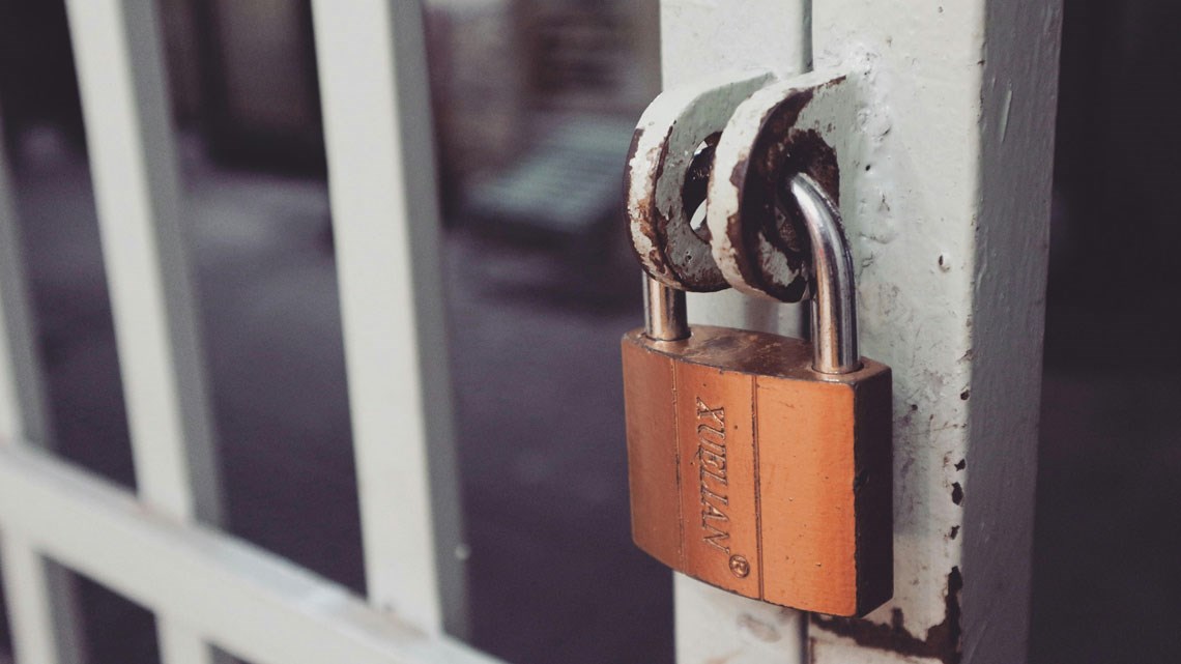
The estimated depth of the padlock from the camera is 299 mm.
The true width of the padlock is 47 mm.
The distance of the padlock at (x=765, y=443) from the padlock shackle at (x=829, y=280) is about 31 mm.
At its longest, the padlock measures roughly 76 mm.
